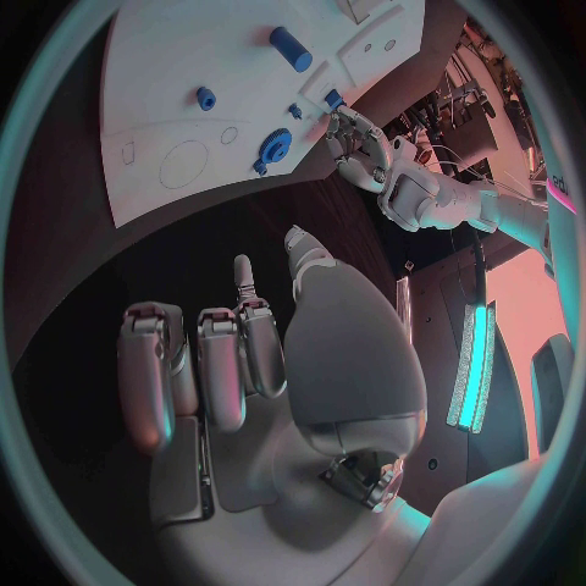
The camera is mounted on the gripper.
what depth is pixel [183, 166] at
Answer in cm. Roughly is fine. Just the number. 15
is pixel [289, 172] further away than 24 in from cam No.
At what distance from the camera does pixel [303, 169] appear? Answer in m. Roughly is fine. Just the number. 0.44
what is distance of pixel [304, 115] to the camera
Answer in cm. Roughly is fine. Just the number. 21
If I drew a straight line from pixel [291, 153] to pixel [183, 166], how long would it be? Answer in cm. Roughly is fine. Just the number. 23
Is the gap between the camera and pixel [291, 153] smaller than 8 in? No.
